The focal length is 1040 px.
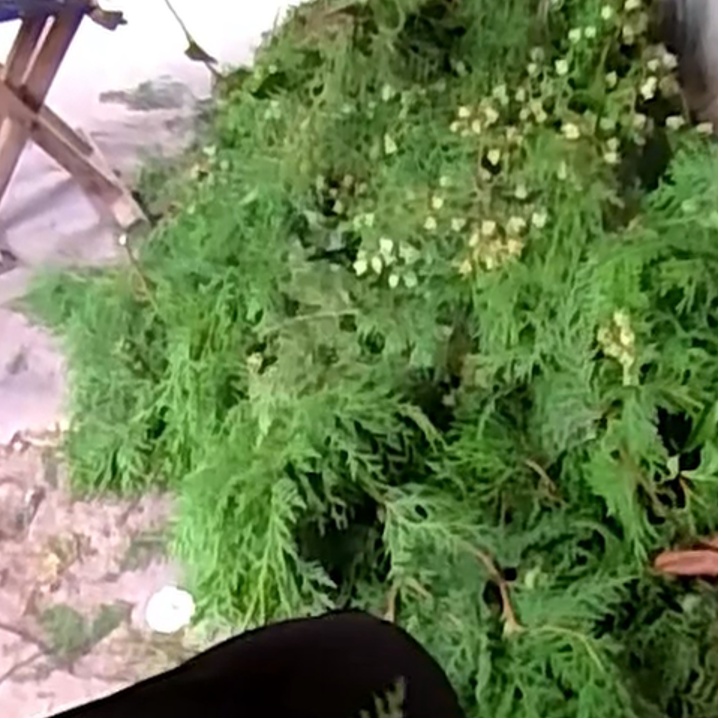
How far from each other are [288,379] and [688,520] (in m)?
0.410

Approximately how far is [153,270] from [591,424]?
556mm

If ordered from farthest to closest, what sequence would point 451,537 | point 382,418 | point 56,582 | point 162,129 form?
1. point 162,129
2. point 56,582
3. point 382,418
4. point 451,537

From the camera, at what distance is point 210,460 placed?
105.1cm

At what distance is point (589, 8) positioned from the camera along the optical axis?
3.473 ft

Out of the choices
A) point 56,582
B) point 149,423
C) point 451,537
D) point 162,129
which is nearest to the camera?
point 451,537

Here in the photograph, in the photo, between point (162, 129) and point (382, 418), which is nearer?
point (382, 418)

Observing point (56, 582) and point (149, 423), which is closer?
point (56, 582)

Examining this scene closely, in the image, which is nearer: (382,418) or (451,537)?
(451,537)

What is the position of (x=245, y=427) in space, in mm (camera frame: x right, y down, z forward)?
(-113, 68, 1041)

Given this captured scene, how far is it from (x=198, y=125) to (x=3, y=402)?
2.106 ft

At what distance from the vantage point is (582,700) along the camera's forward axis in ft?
2.213

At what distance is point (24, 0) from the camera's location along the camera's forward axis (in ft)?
4.213

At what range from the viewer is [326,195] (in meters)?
1.089

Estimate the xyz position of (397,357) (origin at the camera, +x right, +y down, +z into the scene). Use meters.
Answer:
(0.036, -0.002, 0.955)

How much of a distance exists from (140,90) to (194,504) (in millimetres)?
897

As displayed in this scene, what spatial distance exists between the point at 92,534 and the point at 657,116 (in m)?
0.688

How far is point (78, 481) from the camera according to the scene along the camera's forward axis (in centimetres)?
107.4

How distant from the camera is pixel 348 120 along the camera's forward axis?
1065 mm

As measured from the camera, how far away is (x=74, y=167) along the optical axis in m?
1.443

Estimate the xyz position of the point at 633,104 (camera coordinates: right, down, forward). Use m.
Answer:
(0.266, -0.247, 1.001)

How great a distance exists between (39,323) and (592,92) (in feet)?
2.192

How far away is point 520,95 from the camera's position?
1046mm
